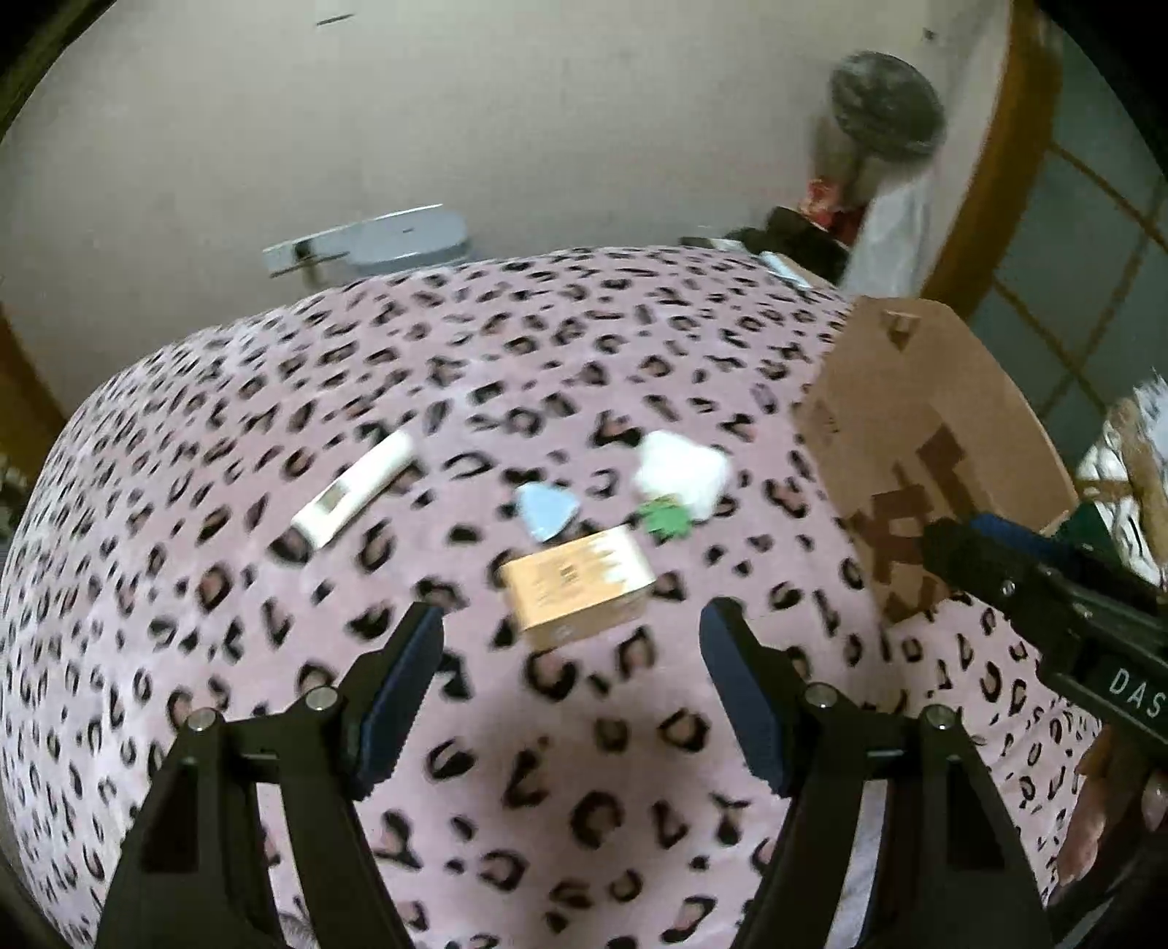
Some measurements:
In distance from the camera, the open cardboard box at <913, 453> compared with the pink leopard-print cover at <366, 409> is closer.
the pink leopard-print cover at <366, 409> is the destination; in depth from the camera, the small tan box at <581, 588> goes farther
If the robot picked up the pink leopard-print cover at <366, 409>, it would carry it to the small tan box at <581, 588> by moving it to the right in the frame.
